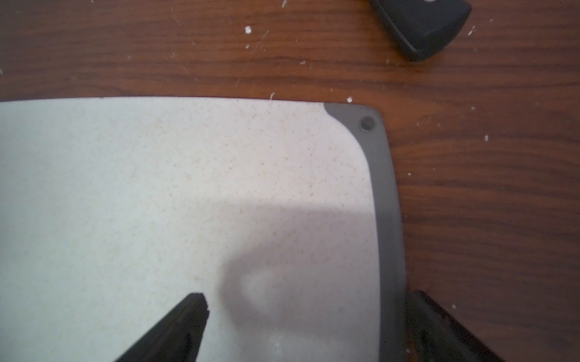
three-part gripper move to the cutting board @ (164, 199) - left 0.080 meters, up 0.026 meters, forward 0.040 meters
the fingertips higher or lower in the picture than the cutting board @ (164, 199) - lower
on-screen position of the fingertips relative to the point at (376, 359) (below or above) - above
